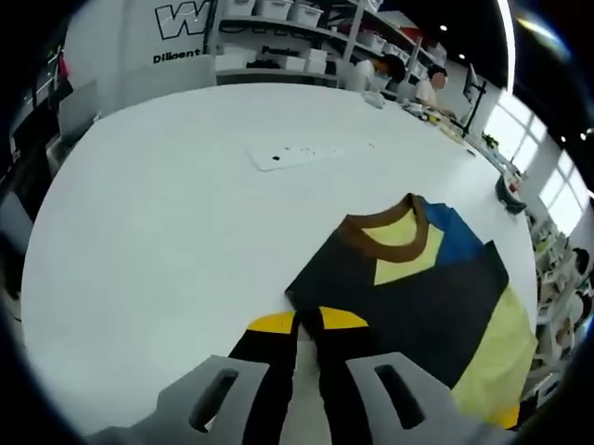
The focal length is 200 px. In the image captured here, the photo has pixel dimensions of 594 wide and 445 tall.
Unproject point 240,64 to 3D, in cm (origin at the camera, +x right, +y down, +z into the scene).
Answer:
(-54.8, -143.0, 129.0)

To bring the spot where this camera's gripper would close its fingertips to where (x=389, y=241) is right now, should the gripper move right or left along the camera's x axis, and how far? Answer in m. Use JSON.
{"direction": "right", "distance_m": 0.095}

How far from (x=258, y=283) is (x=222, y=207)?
9.0cm

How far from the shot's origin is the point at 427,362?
10.9cm

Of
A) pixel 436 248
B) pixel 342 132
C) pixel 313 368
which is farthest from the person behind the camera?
pixel 342 132

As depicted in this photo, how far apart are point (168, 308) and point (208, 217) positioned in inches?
3.75

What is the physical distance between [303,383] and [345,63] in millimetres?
1895

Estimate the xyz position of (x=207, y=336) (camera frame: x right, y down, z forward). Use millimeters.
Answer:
(-66, 80, 110)

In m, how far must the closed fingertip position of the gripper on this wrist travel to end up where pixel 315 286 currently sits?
0.027

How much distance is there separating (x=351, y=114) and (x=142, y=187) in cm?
54.5

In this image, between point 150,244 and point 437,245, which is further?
point 437,245

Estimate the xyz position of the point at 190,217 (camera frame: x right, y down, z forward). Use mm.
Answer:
(-109, -5, 173)

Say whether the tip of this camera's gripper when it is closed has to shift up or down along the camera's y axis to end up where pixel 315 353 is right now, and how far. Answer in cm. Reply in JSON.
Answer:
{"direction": "down", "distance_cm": 4.0}

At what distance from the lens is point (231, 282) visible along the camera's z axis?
142 mm

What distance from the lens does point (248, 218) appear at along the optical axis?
0.186m

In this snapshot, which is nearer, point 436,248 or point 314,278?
point 314,278

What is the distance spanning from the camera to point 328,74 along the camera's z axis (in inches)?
75.03

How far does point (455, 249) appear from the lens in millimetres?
205

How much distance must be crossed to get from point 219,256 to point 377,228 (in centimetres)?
16.0

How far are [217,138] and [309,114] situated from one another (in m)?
0.248

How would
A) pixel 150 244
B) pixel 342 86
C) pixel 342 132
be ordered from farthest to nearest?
pixel 342 86, pixel 342 132, pixel 150 244

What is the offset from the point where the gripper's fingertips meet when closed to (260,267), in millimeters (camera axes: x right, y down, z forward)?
(-31, -14, 31)

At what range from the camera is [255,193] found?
0.211 m

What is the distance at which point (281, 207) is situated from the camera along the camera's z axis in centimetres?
20.4

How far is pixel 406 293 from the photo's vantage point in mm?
154

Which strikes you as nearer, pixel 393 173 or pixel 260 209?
pixel 260 209

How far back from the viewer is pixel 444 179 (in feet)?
1.181
